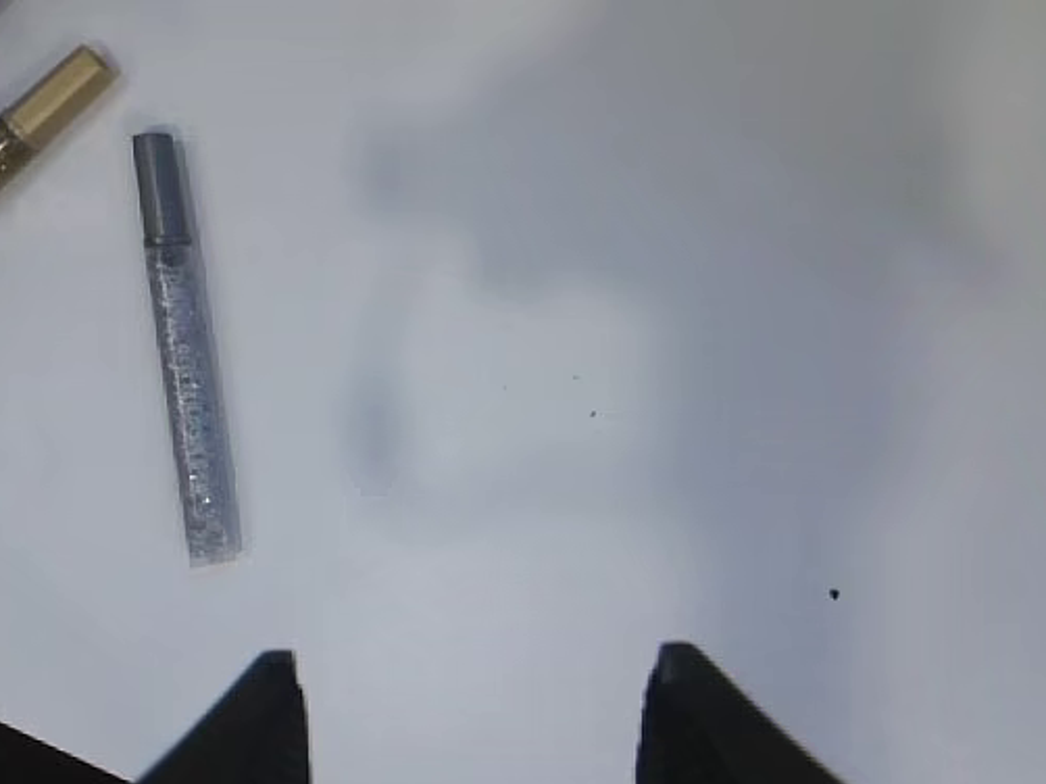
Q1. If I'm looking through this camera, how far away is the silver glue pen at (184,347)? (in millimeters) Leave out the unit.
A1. 308

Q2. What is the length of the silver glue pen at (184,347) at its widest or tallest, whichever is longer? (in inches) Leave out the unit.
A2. 5

